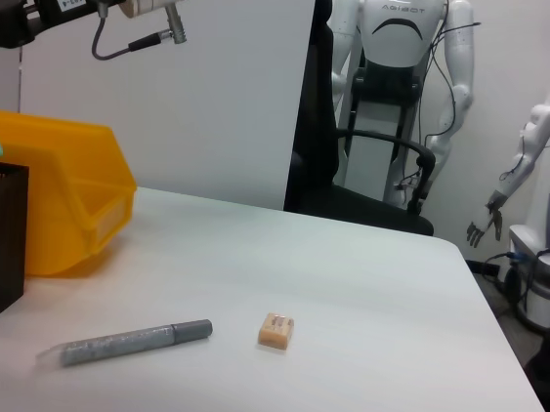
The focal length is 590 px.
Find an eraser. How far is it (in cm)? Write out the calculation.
Position in the image: (275, 334)
Edge pixels: (262, 327), (291, 335)
Size in the image = sqrt((291 - 262)**2 + (335 - 327)**2) = 30 px
Actual size ~ 2.3 cm
Depth = focal length * actual size / size in the image = 590 * 2.3 / 30 = 45.2 cm
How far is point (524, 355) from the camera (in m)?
2.134
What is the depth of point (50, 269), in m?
0.522
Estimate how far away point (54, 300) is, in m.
0.492
